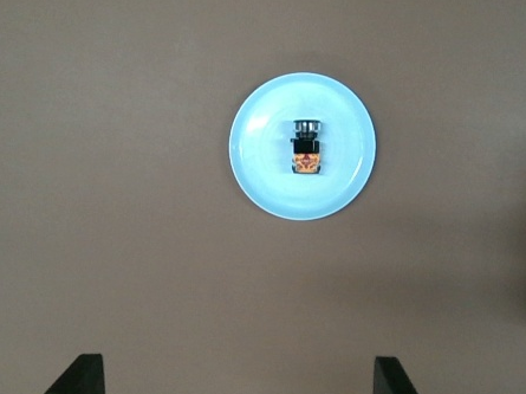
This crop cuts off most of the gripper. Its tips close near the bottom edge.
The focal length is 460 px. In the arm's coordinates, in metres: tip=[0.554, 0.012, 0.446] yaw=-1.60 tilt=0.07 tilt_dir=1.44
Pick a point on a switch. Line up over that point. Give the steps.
Switch: pixel (305, 154)
Going straight down, the gripper lands at: (284, 227)
Error right in the picture: about 0.029 m
Error up in the picture: about 0.095 m
Picture right, in the arm's axes = (cos(yaw), sin(yaw)) = (cos(-1.60), sin(-1.60)) = (-0.029, -1.000)
Picture up, in the arm's axes = (-sin(yaw), cos(yaw)) = (1.000, -0.029)
Move = error right * picture right + error up * picture up = 0.029 * (-0.029, -1.000) + 0.095 * (1.000, -0.029) = (0.094, -0.032) m
New position = tip + move = (0.554, 0.012) + (0.094, -0.032) = (0.648, -0.020) m
Distance to move = sqrt(0.094^2 + (-0.032)^2) = 0.099 m
Lined up already (within 0.02 m)? 0.099 >= 0.02, so no
